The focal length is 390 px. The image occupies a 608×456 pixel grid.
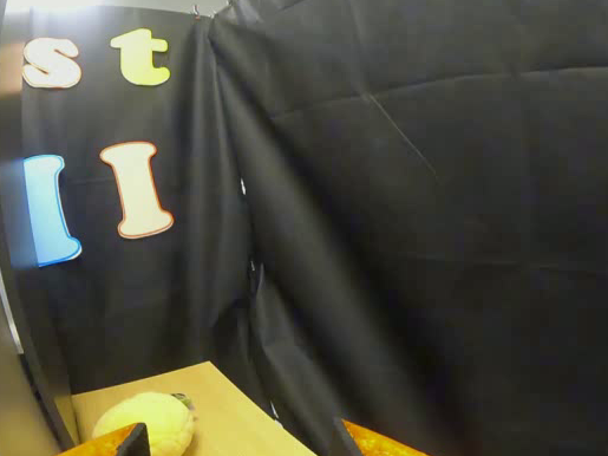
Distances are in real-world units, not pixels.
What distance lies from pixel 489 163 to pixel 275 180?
22.30 inches

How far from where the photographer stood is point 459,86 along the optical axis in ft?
2.05

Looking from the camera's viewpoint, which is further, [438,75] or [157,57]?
[157,57]

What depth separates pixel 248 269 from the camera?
112.0cm

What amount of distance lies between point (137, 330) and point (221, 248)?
358 millimetres

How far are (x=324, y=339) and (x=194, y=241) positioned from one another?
0.48 metres

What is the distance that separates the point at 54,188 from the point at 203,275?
1.660 feet

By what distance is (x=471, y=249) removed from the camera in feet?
2.15

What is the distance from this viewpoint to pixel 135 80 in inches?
38.92

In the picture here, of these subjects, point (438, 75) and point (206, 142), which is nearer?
point (438, 75)

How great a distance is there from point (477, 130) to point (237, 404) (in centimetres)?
83.1

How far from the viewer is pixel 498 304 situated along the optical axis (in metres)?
0.62

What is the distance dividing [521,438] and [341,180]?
751 millimetres

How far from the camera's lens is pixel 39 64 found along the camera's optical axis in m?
0.74

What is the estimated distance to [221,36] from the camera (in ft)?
3.65

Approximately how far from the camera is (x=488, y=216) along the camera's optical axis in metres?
0.63

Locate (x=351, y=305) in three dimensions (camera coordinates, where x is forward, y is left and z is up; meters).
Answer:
(0.865, -0.115, -0.204)

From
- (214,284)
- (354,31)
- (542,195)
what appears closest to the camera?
(542,195)

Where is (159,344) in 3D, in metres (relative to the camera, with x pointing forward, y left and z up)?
(0.958, 0.404, -0.373)

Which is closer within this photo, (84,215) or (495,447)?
(495,447)

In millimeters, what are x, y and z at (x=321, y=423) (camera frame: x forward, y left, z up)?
(956, -74, -637)

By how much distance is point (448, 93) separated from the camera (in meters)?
0.65

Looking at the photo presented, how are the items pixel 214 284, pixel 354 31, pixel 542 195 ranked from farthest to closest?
pixel 214 284, pixel 354 31, pixel 542 195
